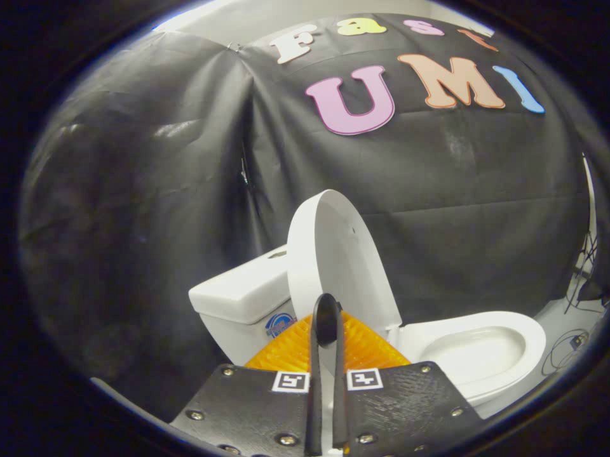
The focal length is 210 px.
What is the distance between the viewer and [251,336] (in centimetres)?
17.8

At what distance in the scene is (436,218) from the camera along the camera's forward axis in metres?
0.575

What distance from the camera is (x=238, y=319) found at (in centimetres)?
17.4

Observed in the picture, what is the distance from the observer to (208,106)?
0.557 metres

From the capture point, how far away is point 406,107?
530mm

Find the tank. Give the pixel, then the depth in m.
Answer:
[240, 298], 0.171 m

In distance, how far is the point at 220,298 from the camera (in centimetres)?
17.8

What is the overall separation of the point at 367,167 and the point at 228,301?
63.4 cm

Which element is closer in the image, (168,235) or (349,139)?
(168,235)

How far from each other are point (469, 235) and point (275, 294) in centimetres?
65.4

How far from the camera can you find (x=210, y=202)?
21.29 inches

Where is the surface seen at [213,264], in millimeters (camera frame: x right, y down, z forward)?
(-248, 109, 519)

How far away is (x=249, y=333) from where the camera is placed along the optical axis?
178 millimetres

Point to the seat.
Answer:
(488, 346)

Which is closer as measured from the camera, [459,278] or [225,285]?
[225,285]

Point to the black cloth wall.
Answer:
[170, 190]

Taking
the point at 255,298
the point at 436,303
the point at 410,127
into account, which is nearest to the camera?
the point at 255,298

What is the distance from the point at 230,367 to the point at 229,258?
530mm

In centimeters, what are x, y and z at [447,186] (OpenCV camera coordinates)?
(44.7, -15.9, 53.9)

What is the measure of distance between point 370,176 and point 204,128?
0.581 m
